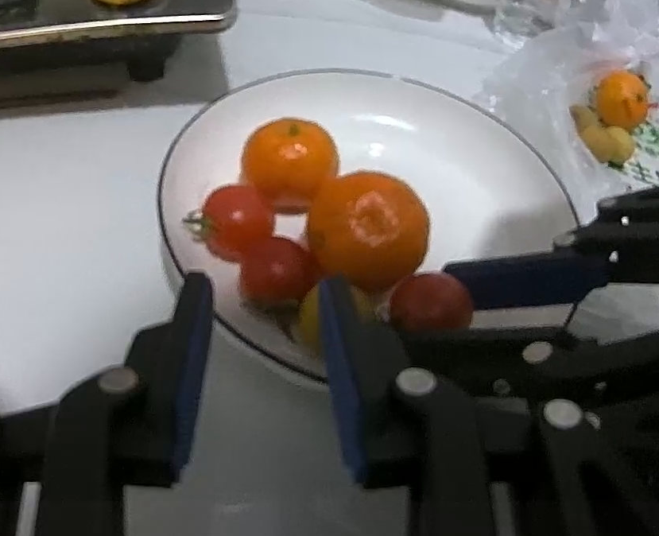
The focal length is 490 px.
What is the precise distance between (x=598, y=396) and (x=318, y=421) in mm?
93

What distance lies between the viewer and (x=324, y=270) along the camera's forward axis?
16.4 centimetres

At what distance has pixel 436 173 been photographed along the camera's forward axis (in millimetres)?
236

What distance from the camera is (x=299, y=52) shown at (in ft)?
1.032

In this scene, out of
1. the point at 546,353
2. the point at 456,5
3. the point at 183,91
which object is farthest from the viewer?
the point at 456,5

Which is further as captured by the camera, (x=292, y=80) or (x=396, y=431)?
(x=292, y=80)

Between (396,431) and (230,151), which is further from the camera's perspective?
(230,151)

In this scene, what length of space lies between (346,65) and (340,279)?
0.781ft

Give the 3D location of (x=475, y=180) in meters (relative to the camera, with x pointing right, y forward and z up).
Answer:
(0.074, 0.234, 0.041)

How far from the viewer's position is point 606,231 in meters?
0.141

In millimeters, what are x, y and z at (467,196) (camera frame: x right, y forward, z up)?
(68, 230, 33)

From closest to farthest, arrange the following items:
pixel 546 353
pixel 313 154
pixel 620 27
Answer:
pixel 546 353 < pixel 313 154 < pixel 620 27

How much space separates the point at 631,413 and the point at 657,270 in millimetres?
67

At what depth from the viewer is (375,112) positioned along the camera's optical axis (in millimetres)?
243

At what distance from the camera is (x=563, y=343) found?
11.3cm

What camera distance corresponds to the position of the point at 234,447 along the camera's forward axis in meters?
0.149

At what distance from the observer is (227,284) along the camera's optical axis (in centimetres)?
16.0

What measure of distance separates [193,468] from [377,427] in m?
0.087

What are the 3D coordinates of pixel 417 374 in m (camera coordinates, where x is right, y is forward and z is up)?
(0.016, 0.086, -0.019)

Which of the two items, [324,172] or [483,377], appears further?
[324,172]

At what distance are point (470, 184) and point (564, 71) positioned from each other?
0.161m

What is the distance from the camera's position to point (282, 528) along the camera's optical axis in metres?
0.134

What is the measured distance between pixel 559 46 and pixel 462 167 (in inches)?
6.54
